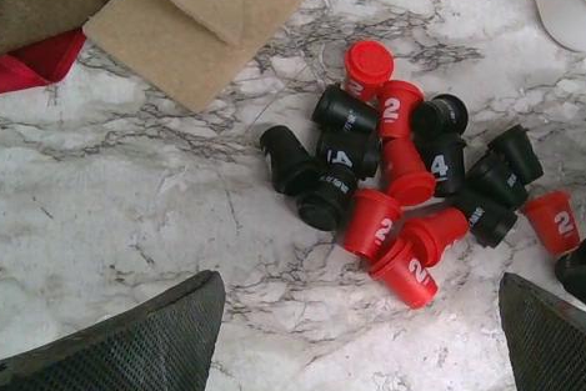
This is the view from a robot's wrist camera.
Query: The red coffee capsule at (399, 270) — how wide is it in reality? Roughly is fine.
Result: About 3 cm.
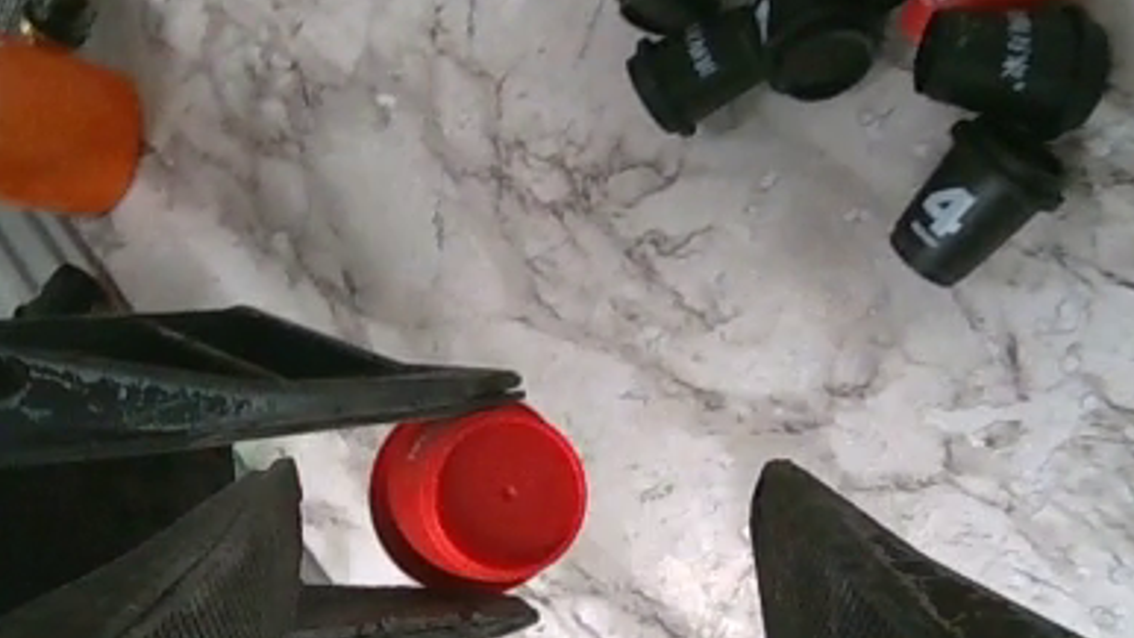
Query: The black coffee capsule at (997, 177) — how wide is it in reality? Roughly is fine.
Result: About 3 cm.
